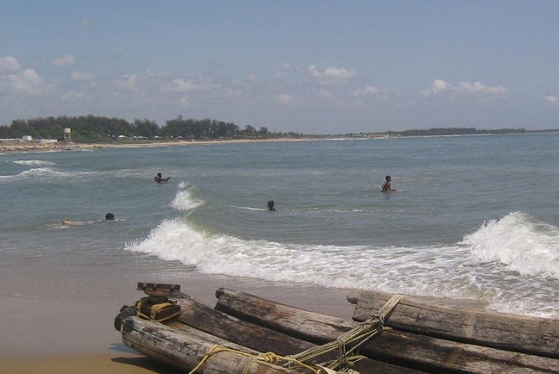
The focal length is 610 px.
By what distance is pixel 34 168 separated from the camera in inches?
1933

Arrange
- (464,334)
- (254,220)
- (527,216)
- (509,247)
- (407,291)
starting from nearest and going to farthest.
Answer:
(464,334)
(407,291)
(509,247)
(527,216)
(254,220)

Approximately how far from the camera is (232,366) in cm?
420

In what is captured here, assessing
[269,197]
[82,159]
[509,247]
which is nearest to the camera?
[509,247]

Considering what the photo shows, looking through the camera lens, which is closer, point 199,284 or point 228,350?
point 228,350

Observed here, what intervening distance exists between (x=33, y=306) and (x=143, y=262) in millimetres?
3494

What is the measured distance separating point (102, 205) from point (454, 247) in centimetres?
1420

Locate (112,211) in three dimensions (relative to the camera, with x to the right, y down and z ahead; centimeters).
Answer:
(-553, 81, 2014)

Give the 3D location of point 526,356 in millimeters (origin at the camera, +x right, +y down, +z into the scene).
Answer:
(1599, 1097, 3987)

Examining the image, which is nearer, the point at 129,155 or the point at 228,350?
the point at 228,350

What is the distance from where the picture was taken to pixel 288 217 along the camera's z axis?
17.3 metres

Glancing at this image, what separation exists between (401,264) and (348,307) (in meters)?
2.60

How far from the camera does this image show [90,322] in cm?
698

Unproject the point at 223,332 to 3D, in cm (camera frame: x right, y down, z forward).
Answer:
(-47, 122, 515)

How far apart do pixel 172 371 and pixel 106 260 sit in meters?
6.48

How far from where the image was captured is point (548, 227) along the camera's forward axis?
12688 millimetres

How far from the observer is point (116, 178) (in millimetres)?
35063

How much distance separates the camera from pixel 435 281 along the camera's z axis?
909 centimetres

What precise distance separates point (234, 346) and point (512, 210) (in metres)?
14.3

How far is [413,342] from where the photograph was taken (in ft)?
14.7

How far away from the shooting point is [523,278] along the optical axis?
30.2ft

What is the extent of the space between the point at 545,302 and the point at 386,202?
12638 mm

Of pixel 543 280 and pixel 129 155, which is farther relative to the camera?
pixel 129 155
